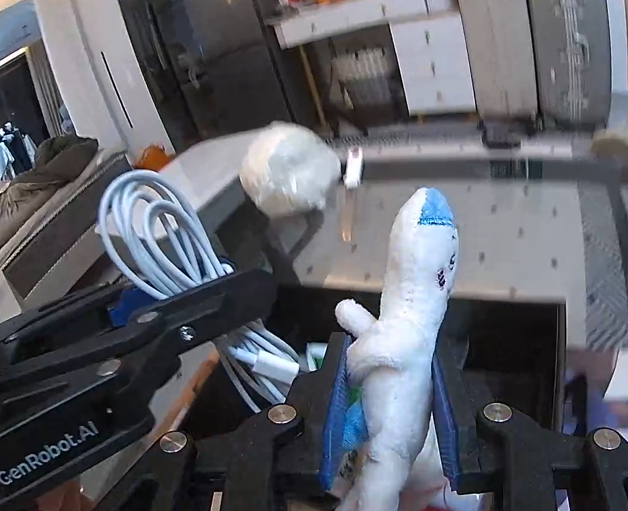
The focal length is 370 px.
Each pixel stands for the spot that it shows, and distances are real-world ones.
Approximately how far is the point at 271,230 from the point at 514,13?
4.599ft

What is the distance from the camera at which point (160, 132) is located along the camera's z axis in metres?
2.768

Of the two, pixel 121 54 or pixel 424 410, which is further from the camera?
pixel 121 54

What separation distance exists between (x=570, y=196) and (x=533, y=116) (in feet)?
4.416

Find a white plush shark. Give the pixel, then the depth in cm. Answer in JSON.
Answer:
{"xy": [401, 349], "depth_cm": 9.3}

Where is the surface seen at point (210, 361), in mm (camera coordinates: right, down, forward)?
(-92, 90, 298)

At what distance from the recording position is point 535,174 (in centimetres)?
36.0

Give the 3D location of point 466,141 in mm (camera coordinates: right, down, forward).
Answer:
(638, -495, 1411)

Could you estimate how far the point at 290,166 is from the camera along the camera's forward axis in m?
0.431

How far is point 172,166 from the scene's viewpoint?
128.6cm

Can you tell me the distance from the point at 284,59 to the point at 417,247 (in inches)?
80.34

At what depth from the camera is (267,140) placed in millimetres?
437

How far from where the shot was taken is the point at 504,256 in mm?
282

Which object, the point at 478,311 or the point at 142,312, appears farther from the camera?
the point at 478,311

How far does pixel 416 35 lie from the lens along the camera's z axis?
4.521 ft

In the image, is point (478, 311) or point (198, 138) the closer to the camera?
point (478, 311)

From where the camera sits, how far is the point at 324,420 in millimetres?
77

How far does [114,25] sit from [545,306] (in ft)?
10.979
